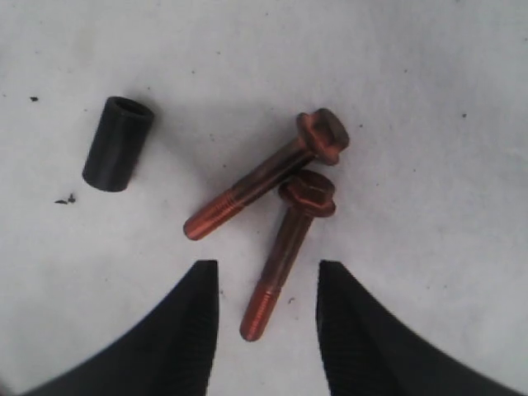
Q1. Compute the depth of the black sleeve at [118, 143] in camera coordinates. Report lengths in m. Round it.
A1. ~0.15 m.

Q2. From end to end, how long is the black sleeve at [118, 143], in m? Round it.
A2. ~0.04 m.

